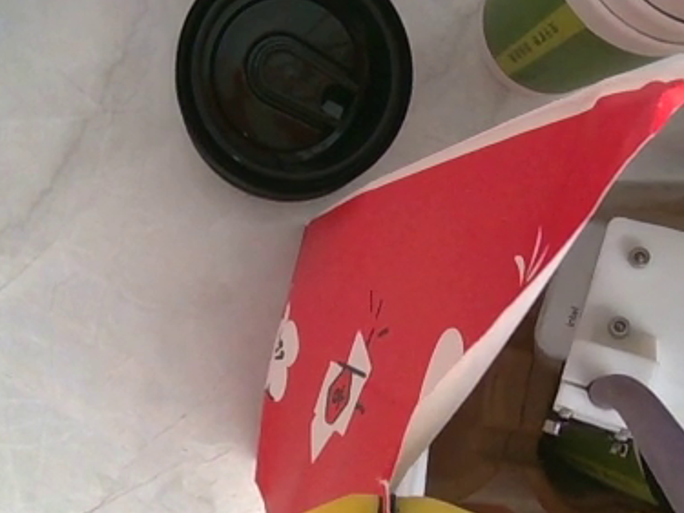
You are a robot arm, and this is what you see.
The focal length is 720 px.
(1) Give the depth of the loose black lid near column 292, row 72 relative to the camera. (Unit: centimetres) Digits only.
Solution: 28
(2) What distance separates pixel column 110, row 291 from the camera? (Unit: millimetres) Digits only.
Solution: 310
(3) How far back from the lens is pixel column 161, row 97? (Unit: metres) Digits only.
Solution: 0.32
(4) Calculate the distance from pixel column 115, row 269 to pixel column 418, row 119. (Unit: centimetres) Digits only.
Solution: 15
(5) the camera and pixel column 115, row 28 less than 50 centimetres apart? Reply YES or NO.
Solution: YES
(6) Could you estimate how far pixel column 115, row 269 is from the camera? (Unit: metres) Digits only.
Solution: 0.31
